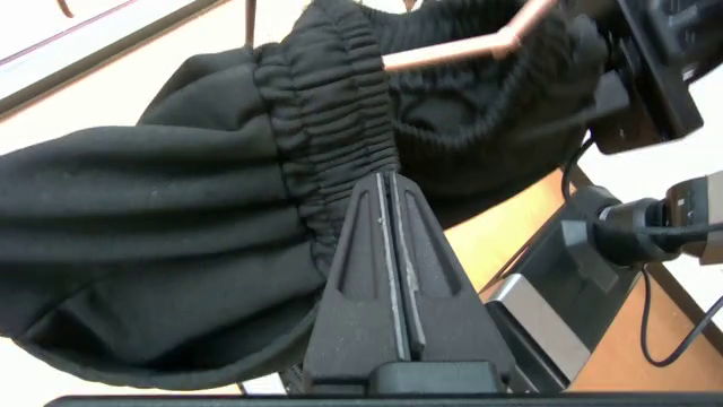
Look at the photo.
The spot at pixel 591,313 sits 19.7 inches from the camera.
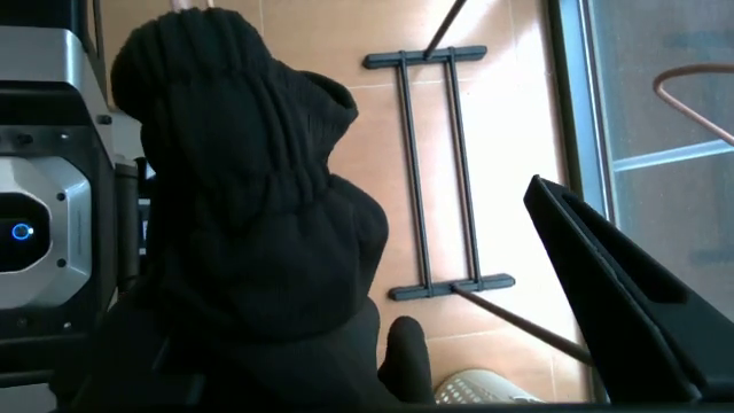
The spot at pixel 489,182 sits 44.8 inches from the camera.
